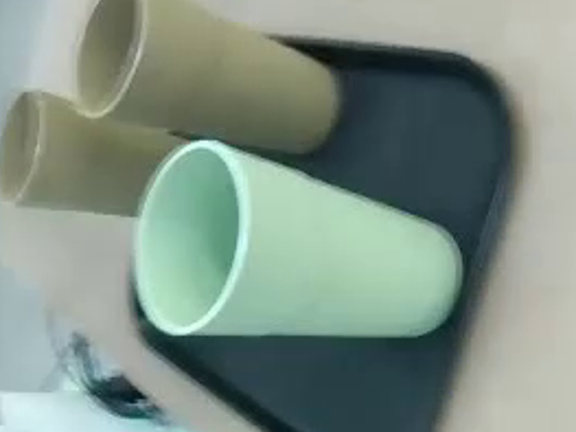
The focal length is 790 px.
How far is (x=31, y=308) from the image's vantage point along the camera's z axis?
298.9cm

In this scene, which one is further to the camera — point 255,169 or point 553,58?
point 553,58

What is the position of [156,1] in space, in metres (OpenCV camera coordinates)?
(-0.071, -0.120, 0.426)

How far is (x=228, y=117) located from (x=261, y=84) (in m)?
0.028

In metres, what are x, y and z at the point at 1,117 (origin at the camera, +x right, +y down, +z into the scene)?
(-1.349, -0.488, 3.577)

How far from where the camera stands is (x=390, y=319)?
40.4 cm

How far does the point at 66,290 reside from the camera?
0.804 m

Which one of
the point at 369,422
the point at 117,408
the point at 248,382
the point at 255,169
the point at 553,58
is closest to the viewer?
the point at 255,169

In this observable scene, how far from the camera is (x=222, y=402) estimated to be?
55.1cm

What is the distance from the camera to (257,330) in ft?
1.173

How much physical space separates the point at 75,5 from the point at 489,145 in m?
0.632

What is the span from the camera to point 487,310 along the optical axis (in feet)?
1.360

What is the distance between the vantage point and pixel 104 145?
53.9cm

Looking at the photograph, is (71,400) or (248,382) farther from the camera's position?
(71,400)

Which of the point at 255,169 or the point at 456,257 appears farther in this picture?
the point at 456,257

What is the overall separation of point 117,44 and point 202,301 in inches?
7.59

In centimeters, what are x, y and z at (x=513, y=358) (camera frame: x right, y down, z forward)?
(11.8, 7.1, 39.5)

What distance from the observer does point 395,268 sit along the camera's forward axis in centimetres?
38.8

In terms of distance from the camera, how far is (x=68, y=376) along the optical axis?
40.88 inches

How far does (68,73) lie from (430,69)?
54.0cm

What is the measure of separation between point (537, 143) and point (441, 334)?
0.117 meters

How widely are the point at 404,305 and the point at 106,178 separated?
24.8cm

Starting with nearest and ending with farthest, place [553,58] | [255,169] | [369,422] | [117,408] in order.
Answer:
[255,169] → [553,58] → [369,422] → [117,408]
